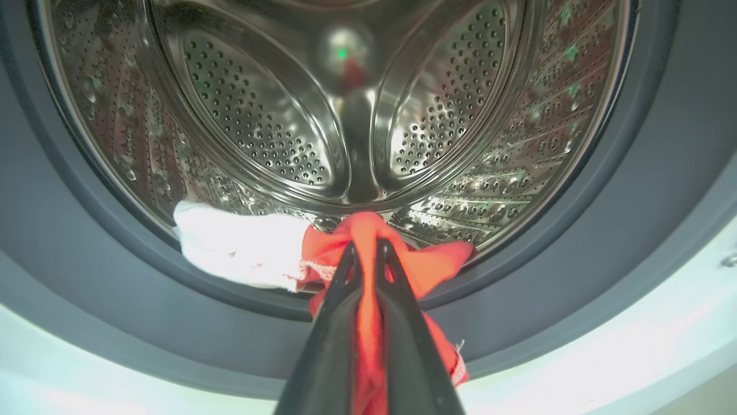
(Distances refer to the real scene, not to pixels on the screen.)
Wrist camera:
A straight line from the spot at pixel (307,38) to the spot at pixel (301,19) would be 0.02 m long.
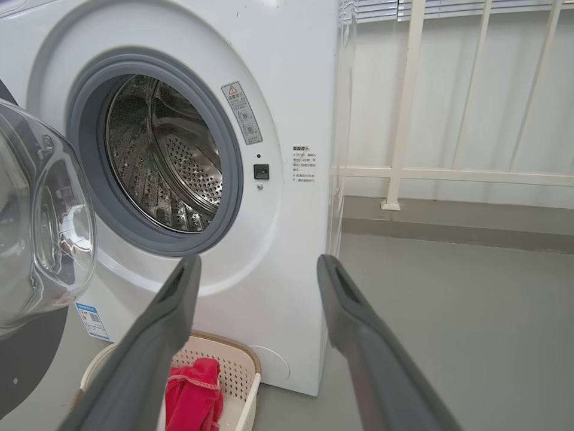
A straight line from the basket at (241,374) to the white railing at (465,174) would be 1.16 m long.
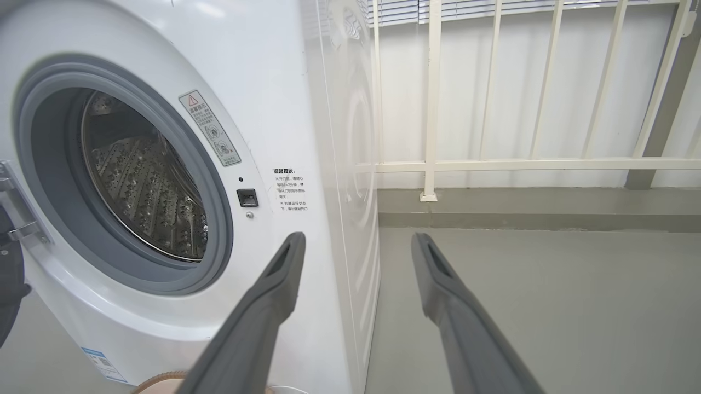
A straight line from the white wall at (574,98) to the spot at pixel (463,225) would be 0.66 m long.
